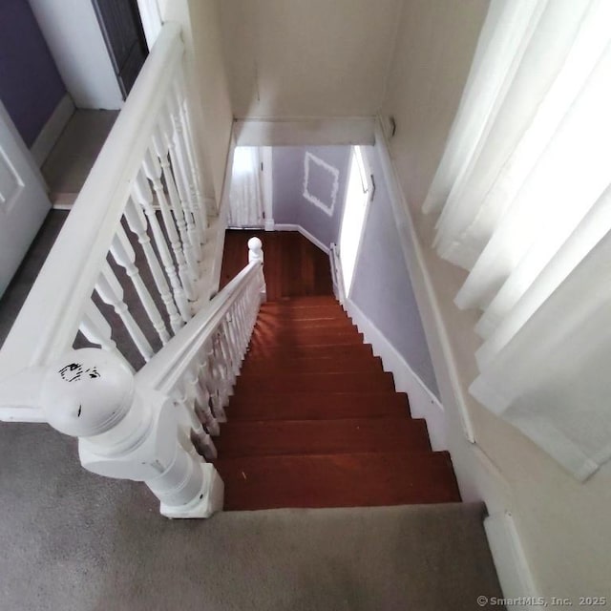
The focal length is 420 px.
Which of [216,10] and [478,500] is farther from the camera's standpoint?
[216,10]

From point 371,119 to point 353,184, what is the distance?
3.14ft

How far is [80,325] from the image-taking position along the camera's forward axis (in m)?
0.81

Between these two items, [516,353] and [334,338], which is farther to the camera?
[334,338]

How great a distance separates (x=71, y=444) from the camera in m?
1.39

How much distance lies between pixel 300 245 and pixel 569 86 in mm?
4407

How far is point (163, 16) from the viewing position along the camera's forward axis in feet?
4.52

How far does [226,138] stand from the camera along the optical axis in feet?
7.53

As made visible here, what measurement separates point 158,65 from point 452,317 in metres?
1.20

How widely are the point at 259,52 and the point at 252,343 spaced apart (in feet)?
5.77

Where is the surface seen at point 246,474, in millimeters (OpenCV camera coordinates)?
(-191, 547, 1363)

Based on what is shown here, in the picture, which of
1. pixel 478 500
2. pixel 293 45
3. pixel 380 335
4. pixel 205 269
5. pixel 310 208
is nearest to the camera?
pixel 478 500

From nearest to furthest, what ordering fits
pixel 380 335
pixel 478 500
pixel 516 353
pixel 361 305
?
pixel 516 353
pixel 478 500
pixel 380 335
pixel 361 305

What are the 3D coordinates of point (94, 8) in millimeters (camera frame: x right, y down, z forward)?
(-1206, -1704, 2404)

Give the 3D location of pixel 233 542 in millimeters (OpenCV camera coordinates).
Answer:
(-192, 631, 1116)

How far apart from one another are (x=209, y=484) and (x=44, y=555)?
49cm

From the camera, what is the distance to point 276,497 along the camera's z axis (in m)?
1.33

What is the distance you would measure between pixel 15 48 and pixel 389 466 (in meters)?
2.90

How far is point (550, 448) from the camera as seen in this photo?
90 centimetres

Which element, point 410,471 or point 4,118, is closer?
point 410,471

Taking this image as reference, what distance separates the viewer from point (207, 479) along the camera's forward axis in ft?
3.69

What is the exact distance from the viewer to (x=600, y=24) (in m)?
0.65

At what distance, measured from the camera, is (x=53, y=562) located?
111cm
